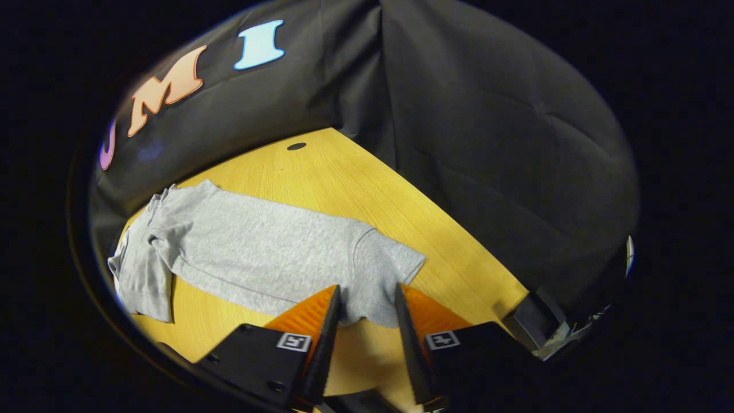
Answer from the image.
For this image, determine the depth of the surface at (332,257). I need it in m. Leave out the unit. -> 0.171
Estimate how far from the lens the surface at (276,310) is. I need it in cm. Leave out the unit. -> 12.2
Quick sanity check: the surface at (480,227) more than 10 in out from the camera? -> Yes.
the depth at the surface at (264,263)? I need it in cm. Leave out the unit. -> 16.1
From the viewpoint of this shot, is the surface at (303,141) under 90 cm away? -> Yes.
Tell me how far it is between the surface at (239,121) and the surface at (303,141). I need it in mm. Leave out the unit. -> 256
